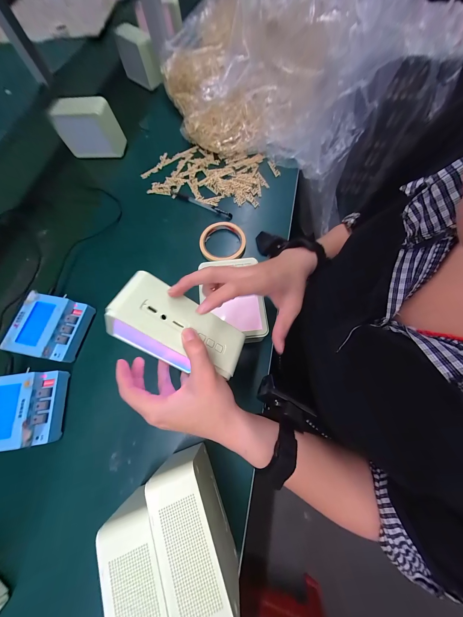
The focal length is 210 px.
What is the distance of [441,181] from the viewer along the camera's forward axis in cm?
14.1

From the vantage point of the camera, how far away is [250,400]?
347mm

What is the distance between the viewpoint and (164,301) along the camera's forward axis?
20.8cm

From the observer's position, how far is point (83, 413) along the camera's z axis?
14.21 inches

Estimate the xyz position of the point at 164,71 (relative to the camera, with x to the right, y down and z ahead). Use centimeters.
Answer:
(-18.6, -66.1, 58.5)

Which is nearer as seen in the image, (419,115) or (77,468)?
(77,468)

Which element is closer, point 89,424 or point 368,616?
point 89,424

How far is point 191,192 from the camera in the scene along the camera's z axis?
48.9 cm

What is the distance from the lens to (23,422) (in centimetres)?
29.6

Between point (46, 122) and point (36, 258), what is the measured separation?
33.9 centimetres

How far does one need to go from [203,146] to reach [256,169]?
0.151 meters

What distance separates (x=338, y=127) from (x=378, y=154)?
325 millimetres

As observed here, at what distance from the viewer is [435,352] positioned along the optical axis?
5.05 inches

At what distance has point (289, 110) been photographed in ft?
1.683

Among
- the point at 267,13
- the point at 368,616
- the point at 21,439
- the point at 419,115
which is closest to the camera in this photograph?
the point at 21,439

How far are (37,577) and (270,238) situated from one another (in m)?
0.554

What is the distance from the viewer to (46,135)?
51.9cm

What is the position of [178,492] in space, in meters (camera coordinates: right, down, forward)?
(-0.055, 0.190, 0.217)

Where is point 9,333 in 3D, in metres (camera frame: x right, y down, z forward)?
(-0.360, 0.040, 0.341)

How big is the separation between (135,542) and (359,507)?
229 millimetres

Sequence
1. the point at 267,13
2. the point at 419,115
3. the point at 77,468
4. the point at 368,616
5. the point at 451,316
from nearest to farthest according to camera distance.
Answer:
the point at 451,316
the point at 77,468
the point at 267,13
the point at 419,115
the point at 368,616

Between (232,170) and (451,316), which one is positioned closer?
(451,316)

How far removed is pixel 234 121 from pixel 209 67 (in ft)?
0.648
